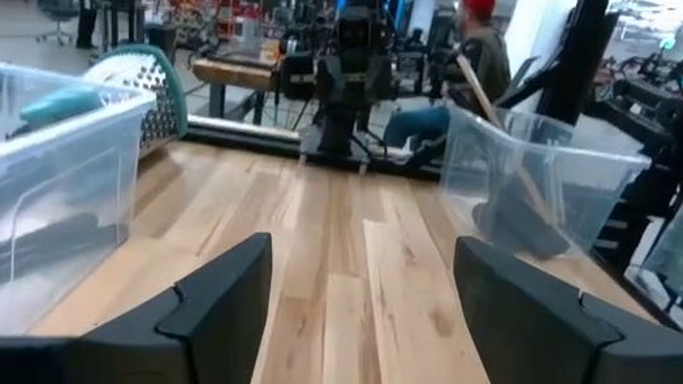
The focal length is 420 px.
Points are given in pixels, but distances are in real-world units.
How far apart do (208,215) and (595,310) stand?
488 mm

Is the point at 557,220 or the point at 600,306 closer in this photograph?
the point at 600,306

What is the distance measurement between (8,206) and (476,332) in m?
0.289

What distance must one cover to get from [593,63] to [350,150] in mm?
437

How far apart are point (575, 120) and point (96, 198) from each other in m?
0.760

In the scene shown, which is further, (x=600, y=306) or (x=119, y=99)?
(x=119, y=99)

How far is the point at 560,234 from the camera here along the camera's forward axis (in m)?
0.564

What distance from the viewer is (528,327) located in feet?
0.249

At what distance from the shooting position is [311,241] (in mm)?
497

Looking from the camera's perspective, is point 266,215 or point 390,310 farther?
point 266,215

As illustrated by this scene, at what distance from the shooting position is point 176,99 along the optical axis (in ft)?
2.144

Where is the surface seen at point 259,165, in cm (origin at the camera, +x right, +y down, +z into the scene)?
(-13.8, -4.4, 70.6)

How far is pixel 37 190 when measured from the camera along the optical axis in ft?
0.913

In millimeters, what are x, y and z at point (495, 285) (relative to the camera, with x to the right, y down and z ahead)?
(31, 19, 87)

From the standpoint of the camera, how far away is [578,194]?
1.751 ft

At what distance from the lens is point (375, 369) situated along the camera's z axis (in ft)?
1.083

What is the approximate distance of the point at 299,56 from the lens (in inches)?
22.11
